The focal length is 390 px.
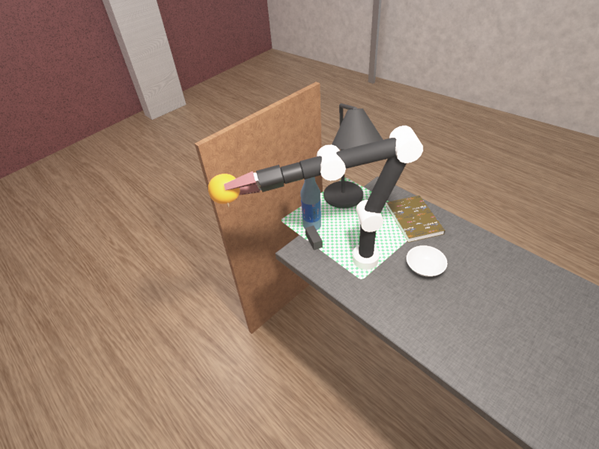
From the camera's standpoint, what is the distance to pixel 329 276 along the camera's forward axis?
3.655ft

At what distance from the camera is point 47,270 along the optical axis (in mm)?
2294

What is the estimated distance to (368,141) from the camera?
972mm

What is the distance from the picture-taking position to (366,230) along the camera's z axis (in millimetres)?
1014

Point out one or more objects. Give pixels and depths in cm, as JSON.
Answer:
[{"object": "bottle", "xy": [311, 203], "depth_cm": 116.4}, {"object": "box", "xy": [314, 237], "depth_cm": 117.9}, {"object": "book", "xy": [415, 218], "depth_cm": 123.4}, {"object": "bowl", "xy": [427, 260], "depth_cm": 112.8}]

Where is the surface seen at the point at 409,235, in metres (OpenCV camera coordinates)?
(0.336, 0.033, 1.185)

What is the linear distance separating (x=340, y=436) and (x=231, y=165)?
114.8 cm

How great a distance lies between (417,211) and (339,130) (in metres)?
0.422

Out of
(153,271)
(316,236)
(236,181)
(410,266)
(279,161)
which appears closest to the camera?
(236,181)

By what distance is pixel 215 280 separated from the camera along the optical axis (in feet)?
7.109

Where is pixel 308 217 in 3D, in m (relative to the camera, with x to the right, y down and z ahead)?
(0.027, -0.022, 1.205)

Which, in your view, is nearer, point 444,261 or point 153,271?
point 444,261

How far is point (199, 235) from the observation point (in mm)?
2427

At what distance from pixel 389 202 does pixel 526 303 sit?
0.492 m

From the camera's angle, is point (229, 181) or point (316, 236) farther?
point (316, 236)

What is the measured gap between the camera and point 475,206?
96.83 inches

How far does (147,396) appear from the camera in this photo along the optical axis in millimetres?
1725

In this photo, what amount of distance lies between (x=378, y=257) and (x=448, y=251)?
218mm
